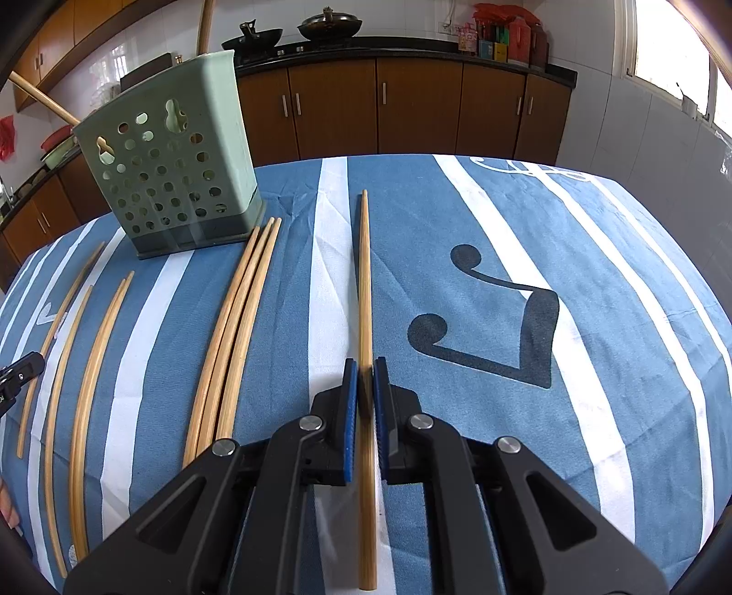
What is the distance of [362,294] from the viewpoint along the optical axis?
15.9cm

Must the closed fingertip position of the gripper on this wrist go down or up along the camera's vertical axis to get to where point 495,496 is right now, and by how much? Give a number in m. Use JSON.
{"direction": "down", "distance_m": 0.017}

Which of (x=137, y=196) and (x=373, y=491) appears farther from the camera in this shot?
(x=137, y=196)

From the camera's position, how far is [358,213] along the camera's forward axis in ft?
0.725

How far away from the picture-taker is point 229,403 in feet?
0.382

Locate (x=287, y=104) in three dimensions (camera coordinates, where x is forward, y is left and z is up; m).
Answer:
(1.000, 0.344, 0.851)

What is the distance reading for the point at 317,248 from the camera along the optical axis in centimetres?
19.4

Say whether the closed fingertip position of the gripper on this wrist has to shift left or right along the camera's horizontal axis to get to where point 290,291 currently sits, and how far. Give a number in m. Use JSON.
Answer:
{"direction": "left", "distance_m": 0.047}

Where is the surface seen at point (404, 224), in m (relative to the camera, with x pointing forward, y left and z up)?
(0.211, -0.030, 0.056)

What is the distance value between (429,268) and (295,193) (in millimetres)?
149

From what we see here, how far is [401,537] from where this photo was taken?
8.2cm

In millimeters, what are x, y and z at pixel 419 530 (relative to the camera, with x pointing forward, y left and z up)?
(83, -22, -93)

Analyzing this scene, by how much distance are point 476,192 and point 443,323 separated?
0.541ft

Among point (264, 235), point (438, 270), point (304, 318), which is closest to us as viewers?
point (304, 318)

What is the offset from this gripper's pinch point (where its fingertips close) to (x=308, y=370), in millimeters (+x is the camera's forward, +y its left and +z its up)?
(5, 29, 1)

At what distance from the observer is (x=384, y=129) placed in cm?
117.2

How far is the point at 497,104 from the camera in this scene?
1.078 metres

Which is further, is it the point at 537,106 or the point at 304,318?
the point at 537,106

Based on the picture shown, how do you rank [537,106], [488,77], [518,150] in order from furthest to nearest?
[518,150] → [537,106] → [488,77]

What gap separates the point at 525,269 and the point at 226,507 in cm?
20.8

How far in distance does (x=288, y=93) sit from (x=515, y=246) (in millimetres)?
1228

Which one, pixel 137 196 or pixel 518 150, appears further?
pixel 518 150

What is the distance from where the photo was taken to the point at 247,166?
187 millimetres

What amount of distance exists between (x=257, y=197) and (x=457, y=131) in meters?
1.363

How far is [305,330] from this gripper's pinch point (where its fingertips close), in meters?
0.044

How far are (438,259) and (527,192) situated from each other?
17.2cm

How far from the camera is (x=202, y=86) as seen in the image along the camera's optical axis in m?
0.108
